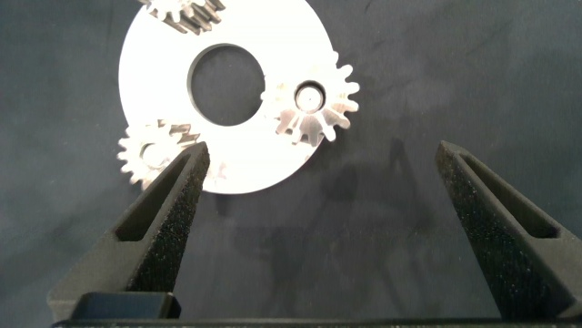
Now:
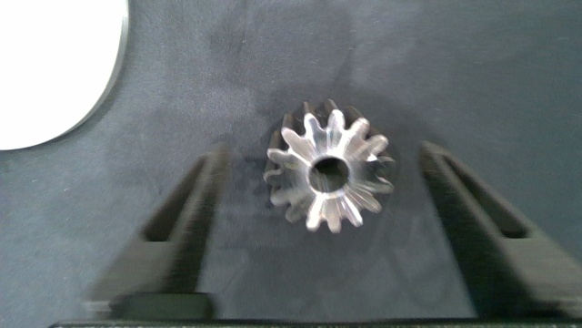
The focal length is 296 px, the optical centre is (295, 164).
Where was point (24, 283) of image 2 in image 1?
hidden
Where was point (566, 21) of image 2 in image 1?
out of view
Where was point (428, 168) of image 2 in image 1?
on the gripper
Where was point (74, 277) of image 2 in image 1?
[205, 293]
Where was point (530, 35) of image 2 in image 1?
out of view
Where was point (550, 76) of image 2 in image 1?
out of view
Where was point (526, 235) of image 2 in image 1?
on the gripper
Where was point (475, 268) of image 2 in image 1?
on the gripper
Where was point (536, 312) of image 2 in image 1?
on the gripper
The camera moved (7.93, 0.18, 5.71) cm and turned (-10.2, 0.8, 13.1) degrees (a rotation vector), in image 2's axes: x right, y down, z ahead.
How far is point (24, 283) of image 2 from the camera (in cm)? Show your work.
Match in image 1: hidden, so can't triangulate
Depth ≈ 17.3 cm
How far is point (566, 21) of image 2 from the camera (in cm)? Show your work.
Match in image 1: out of view, so can't triangulate
Depth ≈ 12.0 cm
